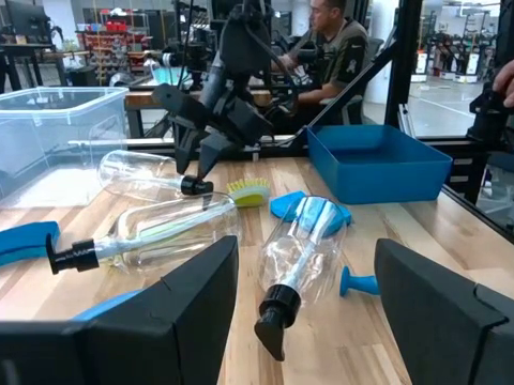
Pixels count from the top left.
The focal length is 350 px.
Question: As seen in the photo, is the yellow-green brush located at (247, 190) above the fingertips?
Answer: Yes.

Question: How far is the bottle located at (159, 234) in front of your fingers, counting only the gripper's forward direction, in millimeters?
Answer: That'd be 230 mm.

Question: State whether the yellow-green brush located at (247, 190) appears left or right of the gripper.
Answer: Left for the yellow-green brush located at (247, 190).

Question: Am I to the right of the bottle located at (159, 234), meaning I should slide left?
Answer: yes

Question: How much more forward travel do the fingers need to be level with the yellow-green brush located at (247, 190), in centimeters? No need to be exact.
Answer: I'd say 40 cm.

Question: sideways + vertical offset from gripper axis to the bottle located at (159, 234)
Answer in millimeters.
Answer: It's 139 mm left and 107 mm down in the gripper's frame.

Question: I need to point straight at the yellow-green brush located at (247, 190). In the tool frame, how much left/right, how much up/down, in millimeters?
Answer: Shift 63 mm left and 117 mm down.

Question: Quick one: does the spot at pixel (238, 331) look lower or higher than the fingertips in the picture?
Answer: In the picture, the spot at pixel (238, 331) appears lower than the fingertips.

